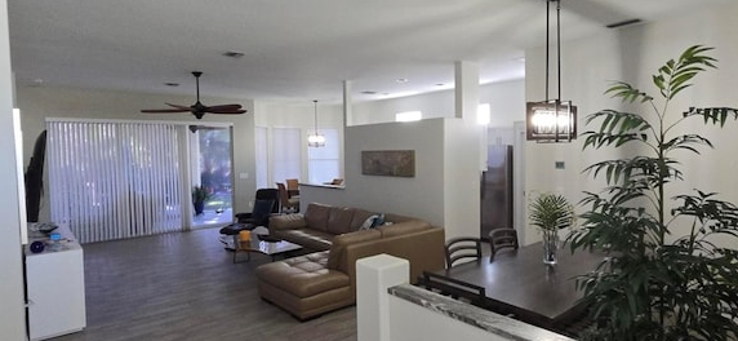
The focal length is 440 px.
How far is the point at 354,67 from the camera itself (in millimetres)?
5861

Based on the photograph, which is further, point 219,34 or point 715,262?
point 219,34

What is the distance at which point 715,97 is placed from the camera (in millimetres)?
3654

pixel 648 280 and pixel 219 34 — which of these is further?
pixel 219 34

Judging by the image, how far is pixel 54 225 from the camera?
477 cm

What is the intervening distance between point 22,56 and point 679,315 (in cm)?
615

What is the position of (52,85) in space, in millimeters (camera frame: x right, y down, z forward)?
(-5075, -1354, 6850)

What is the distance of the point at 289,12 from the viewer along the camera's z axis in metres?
3.42

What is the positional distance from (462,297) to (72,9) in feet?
11.6

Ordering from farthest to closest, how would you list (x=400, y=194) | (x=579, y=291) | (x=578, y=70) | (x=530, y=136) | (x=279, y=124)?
(x=279, y=124), (x=400, y=194), (x=578, y=70), (x=530, y=136), (x=579, y=291)

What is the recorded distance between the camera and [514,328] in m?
1.75

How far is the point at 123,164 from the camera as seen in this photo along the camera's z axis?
7.83 m

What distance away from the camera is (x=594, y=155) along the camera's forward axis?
451 centimetres

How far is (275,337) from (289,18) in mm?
2692

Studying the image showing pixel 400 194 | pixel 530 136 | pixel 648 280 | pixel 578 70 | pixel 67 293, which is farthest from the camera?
pixel 400 194

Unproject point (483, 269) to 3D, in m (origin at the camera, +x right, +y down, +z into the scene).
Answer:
(0.83, 0.72, 3.22)

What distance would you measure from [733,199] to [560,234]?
1.59 metres

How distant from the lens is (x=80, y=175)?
24.4ft

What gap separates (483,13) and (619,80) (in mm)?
1664

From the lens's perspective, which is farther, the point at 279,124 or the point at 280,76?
the point at 279,124

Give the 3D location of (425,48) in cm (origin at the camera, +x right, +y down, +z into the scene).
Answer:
(61, -133, 476)

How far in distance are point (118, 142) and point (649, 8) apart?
805 cm

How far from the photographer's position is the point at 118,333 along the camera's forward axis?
3832mm
